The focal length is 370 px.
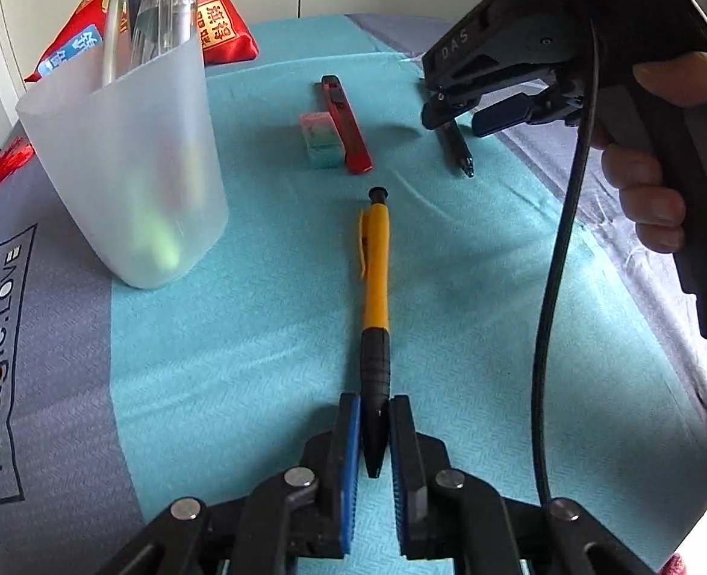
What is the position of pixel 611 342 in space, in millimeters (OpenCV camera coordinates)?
(124, 25, 145)

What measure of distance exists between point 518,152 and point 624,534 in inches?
9.22

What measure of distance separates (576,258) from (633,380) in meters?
0.071

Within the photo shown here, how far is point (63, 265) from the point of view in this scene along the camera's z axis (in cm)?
15.1

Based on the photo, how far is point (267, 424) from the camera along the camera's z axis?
4.67 inches

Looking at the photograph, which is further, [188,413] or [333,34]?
[333,34]

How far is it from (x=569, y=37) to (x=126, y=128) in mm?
149

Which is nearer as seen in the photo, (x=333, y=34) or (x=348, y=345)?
(x=348, y=345)

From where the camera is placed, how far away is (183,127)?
0.111 metres

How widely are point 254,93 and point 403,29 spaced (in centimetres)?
23.8

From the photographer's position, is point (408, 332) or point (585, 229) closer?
point (408, 332)

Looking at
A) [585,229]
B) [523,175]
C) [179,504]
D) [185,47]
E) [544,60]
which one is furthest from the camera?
[523,175]

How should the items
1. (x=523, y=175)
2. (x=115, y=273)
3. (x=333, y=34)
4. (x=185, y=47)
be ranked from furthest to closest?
(x=333, y=34) > (x=523, y=175) > (x=115, y=273) > (x=185, y=47)

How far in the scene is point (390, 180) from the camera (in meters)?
0.194

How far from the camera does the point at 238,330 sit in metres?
0.138

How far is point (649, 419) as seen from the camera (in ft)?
0.402

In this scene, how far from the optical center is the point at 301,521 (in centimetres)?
6.5

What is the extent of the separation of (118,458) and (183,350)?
5.0 cm

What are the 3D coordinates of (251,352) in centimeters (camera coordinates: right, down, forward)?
(-3.8, 2.4, 13.3)

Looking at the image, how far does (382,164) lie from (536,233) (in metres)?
0.093

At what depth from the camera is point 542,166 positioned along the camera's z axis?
219 millimetres

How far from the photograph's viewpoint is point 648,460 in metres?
0.112

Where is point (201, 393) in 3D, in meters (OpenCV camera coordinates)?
(-0.056, 0.037, 0.122)
